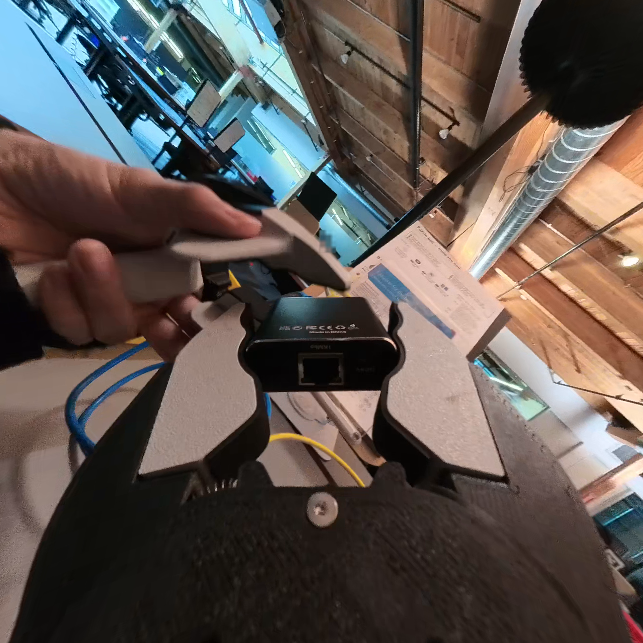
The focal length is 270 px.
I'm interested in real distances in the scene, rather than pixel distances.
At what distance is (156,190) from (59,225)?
5.4cm

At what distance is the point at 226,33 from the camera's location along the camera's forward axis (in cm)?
497.2

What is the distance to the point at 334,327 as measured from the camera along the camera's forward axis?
0.100 metres

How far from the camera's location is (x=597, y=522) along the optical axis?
491.1cm

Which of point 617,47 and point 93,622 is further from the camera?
point 617,47

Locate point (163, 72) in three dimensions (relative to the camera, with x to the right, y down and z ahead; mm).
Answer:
(-2474, -3909, 4235)

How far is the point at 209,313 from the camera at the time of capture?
0.547 feet

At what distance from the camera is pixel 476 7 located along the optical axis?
2.452 m

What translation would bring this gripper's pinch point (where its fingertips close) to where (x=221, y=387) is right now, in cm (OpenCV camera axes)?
(-3.0, 2.8, -6.5)

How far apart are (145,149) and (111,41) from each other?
108.6 centimetres

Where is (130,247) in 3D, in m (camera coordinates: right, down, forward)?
(-0.100, -0.039, 0.141)

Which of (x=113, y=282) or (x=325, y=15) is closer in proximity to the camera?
(x=113, y=282)

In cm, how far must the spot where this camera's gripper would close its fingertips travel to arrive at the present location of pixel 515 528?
11.1

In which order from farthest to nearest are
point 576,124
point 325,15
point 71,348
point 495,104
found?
point 325,15, point 495,104, point 576,124, point 71,348

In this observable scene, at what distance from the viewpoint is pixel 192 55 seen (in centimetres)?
489.7

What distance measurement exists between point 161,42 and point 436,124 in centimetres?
473.3

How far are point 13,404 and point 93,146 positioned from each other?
74.6 cm

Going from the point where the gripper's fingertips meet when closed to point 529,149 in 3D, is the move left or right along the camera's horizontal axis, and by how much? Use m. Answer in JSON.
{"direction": "right", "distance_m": 1.831}

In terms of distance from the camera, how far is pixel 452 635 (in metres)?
0.037

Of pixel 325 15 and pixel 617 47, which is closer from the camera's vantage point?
pixel 617 47

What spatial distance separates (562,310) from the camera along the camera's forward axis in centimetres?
454.2

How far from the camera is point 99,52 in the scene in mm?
3282

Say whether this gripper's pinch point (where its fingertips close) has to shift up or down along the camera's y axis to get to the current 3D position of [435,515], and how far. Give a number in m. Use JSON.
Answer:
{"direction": "down", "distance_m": 0.043}

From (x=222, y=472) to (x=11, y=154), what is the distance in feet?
0.511

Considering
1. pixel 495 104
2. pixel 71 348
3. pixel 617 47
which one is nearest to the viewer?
pixel 71 348

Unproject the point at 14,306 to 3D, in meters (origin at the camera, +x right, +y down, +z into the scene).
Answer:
(-0.138, -0.007, 0.122)

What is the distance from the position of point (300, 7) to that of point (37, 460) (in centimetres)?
663.4
